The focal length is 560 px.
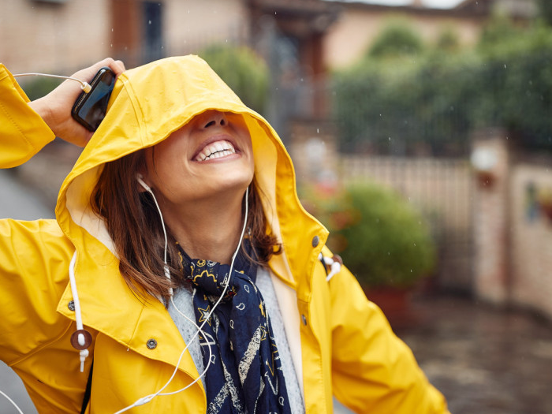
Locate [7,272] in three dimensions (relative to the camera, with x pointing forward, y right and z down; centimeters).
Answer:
(132, -63, 15)

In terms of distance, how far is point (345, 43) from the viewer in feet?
68.4

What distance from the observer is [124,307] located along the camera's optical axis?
4.53 ft

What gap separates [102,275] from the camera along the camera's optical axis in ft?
4.63

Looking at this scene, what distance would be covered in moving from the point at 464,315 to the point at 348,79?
6315 millimetres

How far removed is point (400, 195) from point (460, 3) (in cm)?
1619

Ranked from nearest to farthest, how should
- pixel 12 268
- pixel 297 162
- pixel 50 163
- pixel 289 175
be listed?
pixel 12 268 < pixel 289 175 < pixel 50 163 < pixel 297 162

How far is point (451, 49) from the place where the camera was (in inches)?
630

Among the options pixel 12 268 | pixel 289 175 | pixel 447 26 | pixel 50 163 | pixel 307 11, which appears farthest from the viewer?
pixel 447 26

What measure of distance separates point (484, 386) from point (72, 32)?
553 cm

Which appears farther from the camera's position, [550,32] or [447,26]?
[447,26]

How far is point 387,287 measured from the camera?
255 inches

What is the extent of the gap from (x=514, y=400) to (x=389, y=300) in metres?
2.07

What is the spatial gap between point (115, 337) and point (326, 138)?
6.88m

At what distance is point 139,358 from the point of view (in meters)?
1.39

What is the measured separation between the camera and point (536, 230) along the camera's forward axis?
6918 mm

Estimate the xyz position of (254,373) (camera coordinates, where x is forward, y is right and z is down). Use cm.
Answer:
(148, -6, 44)

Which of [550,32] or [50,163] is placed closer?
[50,163]

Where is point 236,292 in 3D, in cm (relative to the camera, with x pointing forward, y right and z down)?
(155, -11, 23)

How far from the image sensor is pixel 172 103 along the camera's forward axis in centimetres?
145

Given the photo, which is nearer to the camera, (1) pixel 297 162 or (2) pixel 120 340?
(2) pixel 120 340

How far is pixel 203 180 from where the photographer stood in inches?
57.0

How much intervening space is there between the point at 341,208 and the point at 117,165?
4.82 metres
